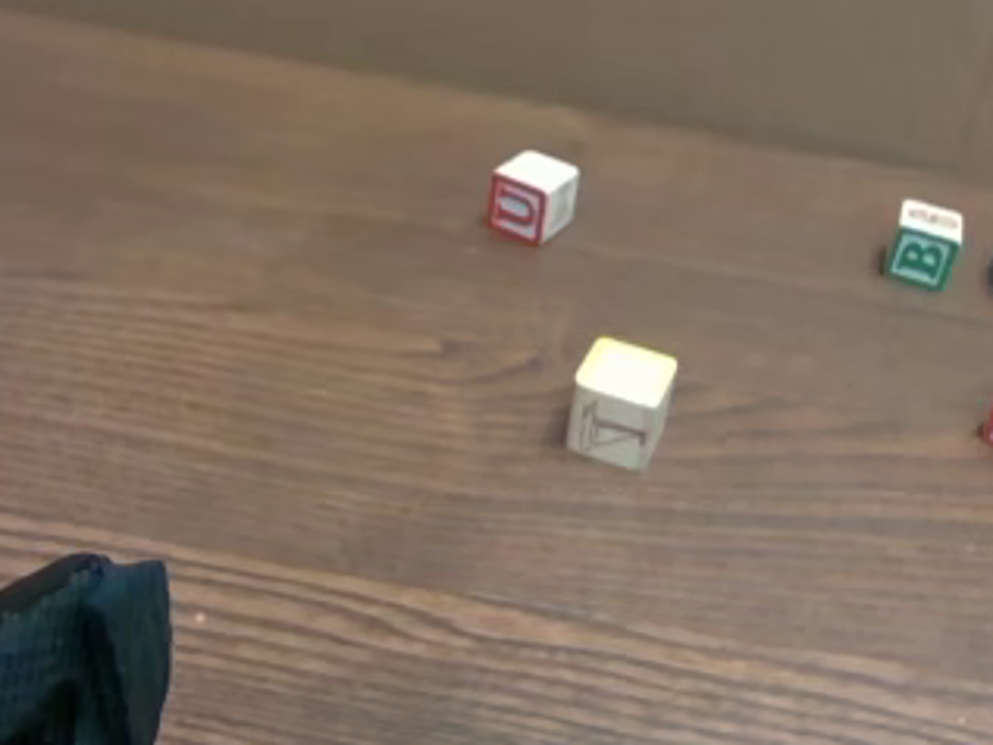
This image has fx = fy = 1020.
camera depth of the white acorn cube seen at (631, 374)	0.352 metres
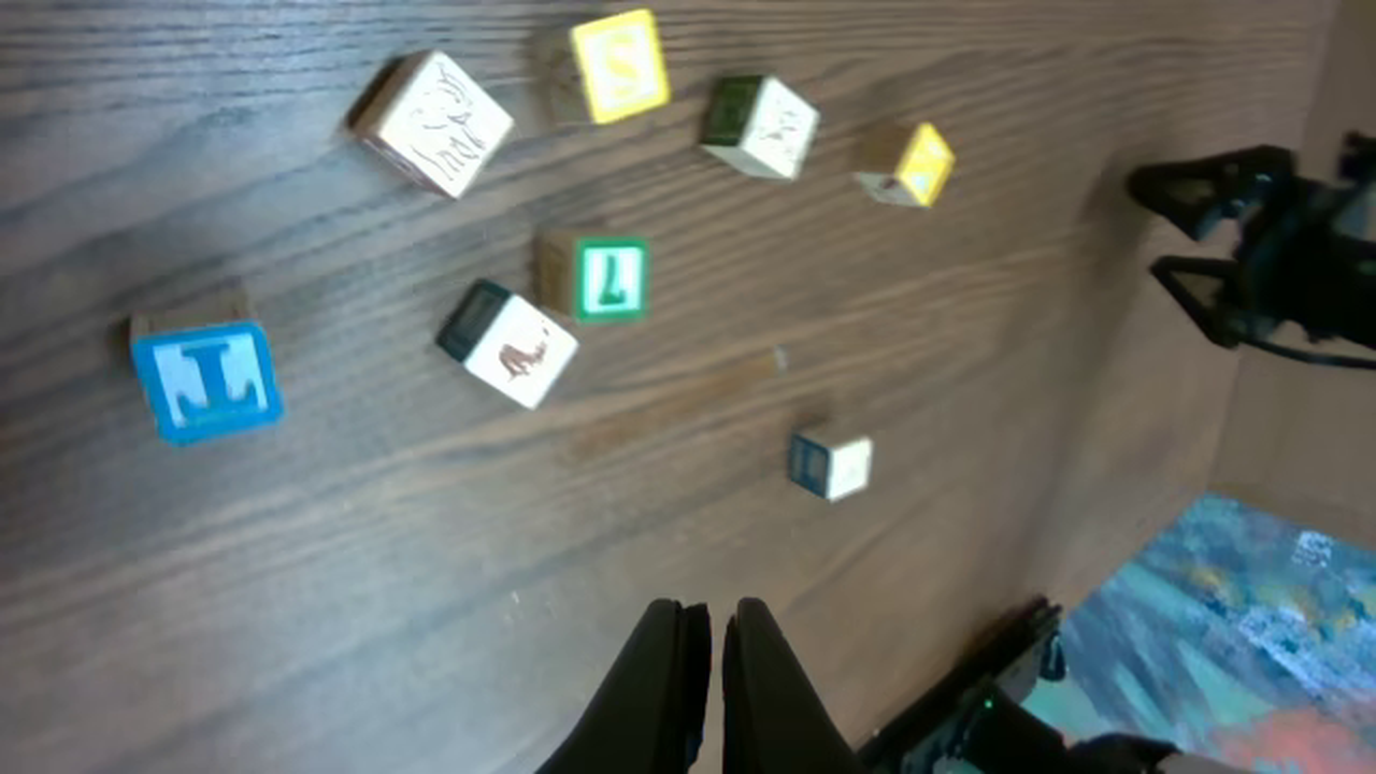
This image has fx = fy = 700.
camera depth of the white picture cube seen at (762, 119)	0.273 metres
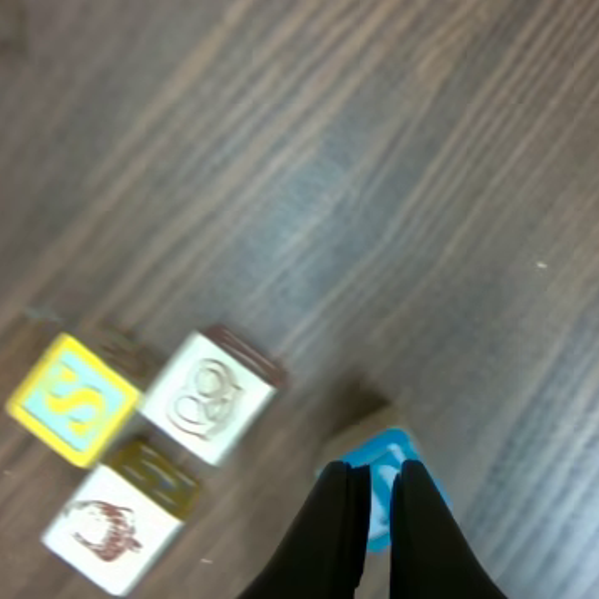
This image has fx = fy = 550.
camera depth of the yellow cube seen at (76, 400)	0.160 metres
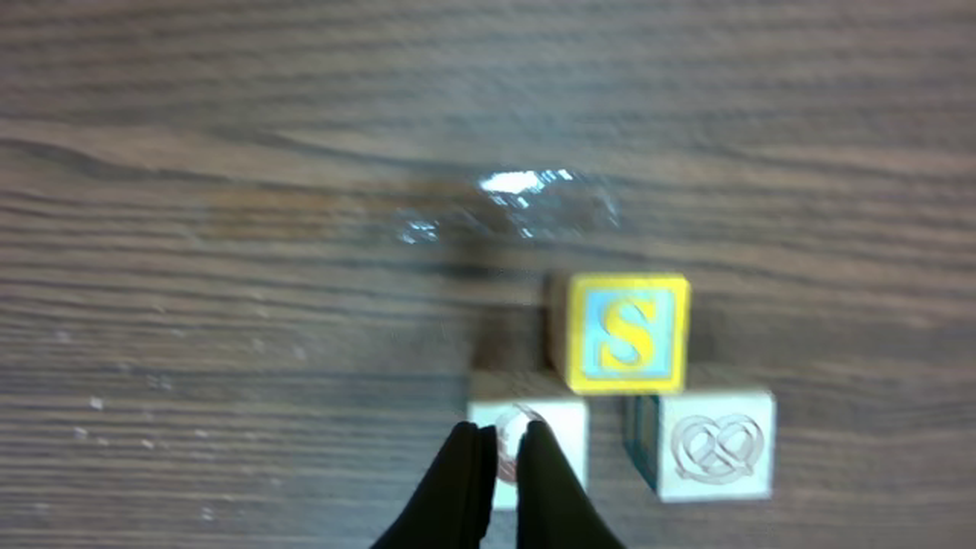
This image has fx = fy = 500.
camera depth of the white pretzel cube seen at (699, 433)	0.129 metres
